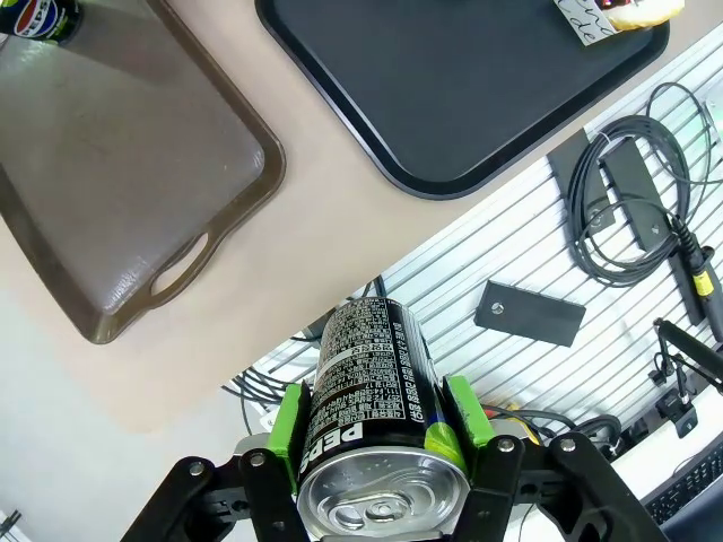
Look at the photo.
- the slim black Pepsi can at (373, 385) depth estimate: 0.14 metres.
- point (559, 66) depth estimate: 0.30 metres.
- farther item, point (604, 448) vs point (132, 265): Point (604, 448).
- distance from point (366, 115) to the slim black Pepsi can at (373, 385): 0.25 metres.
